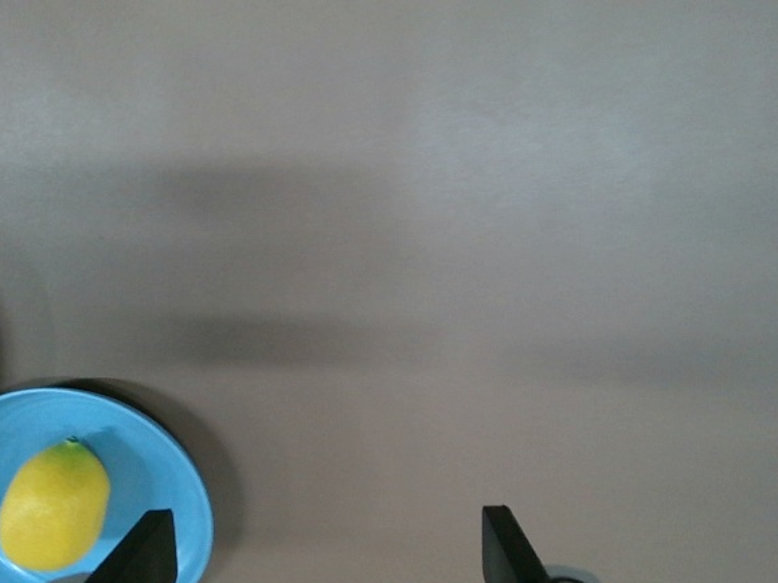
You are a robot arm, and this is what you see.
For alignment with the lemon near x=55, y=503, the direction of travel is left.
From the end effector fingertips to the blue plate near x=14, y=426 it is 31.4 cm.
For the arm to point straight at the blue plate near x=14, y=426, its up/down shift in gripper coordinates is 3.7 cm down.
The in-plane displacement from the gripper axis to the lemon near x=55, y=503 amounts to 18.3 cm left and 7.2 cm down.
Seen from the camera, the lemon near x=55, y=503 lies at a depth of 32.7 cm.
